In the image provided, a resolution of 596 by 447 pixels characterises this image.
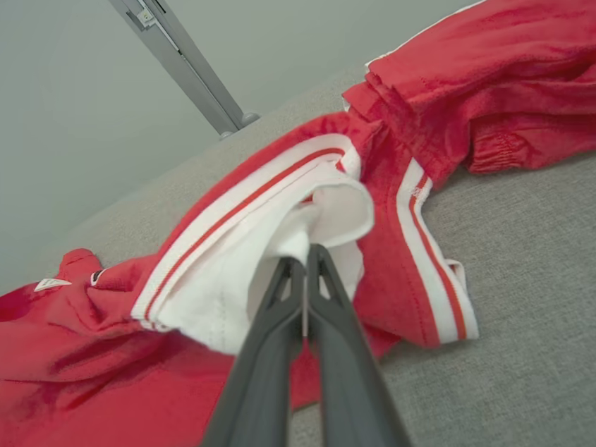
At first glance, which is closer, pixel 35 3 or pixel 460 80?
pixel 460 80

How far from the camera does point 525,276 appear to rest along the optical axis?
0.148 meters

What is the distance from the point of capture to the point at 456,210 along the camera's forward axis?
0.595 ft

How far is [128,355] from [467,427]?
172mm

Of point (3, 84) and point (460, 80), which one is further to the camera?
point (3, 84)

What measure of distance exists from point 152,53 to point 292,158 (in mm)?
564

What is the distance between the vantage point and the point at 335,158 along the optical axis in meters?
0.165

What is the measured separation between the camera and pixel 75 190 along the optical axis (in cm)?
74.6

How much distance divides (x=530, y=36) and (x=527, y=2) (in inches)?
1.26

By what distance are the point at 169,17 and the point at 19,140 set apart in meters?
0.385

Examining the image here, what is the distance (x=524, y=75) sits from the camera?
152mm

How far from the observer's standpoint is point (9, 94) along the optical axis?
1.952ft

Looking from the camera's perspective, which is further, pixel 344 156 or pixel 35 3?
pixel 35 3

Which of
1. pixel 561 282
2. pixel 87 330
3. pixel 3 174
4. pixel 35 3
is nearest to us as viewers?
pixel 561 282

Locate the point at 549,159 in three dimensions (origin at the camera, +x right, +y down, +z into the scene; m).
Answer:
(0.122, -0.031, 0.167)

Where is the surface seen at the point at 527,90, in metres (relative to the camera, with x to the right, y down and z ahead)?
(0.103, -0.060, 0.155)

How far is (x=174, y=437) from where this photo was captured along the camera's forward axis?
0.564ft

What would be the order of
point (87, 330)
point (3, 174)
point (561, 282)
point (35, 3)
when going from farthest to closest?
point (3, 174) → point (35, 3) → point (87, 330) → point (561, 282)

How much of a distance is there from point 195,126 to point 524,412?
2.290 ft

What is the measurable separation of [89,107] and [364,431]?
2.463 feet

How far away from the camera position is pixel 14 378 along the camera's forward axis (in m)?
0.209

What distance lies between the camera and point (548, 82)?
0.147 meters

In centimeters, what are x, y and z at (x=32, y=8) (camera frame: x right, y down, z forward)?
(-41.9, -33.9, 52.0)
